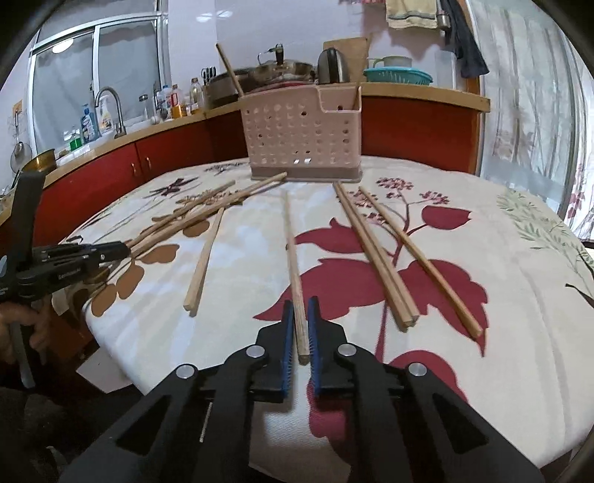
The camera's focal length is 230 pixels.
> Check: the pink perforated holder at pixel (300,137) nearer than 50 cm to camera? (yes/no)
yes
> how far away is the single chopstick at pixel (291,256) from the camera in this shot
18 cm or so.
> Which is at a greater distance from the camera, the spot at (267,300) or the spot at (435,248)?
The spot at (435,248), it's more distant.
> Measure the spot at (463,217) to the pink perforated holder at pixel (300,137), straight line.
24 cm
